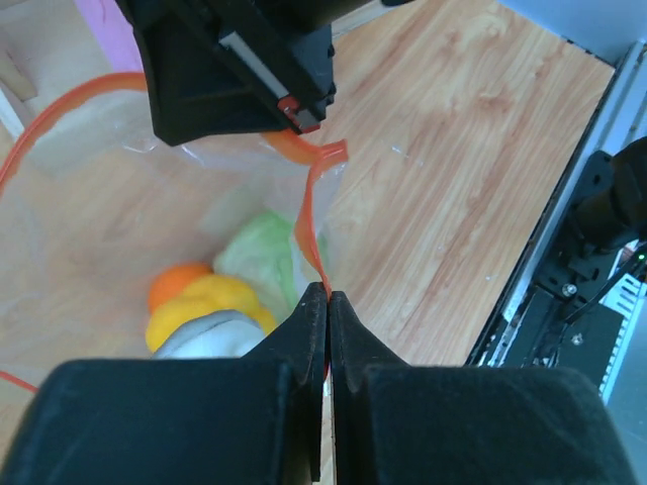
Input: Compute the depth of the surface at (21, 116) in camera coordinates.
a) 37.3 cm
b) 66.6 cm
c) 119.0 cm
d) 212.7 cm
Output: a
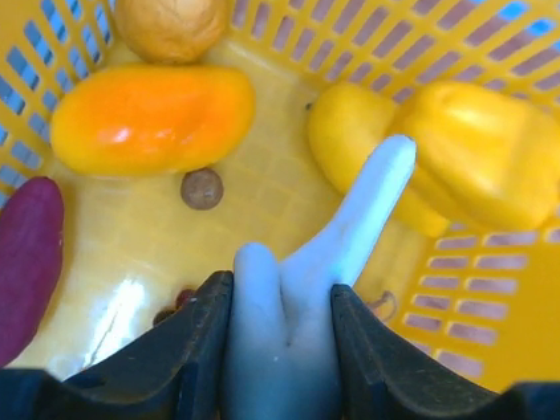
Input: Compute the depth of the surface at (45, 94) in camera coordinates.
a) 185.5 cm
b) 99.0 cm
c) 28.1 cm
d) 52.8 cm
Output: c
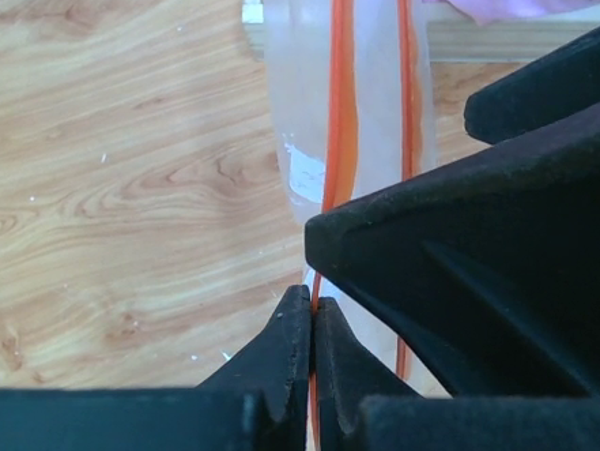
Input: Compute the depth of the surface at (22, 192) in camera coordinates.
a) 74.0 cm
b) 42.9 cm
Output: b
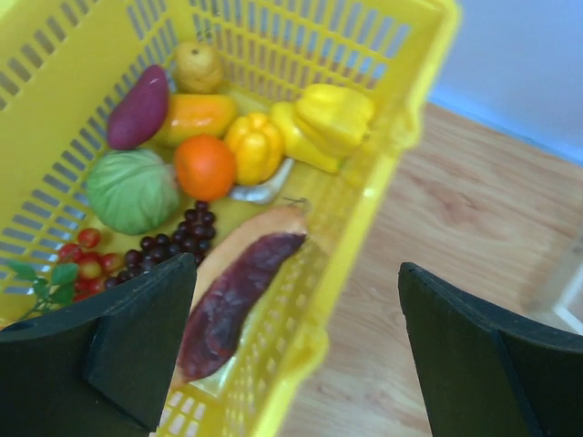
Input: Compute the depth of the surface at (319, 121) in camera coordinates.
a) 22.1 cm
b) 69.0 cm
c) 39.0 cm
d) 12.5 cm
Output: c
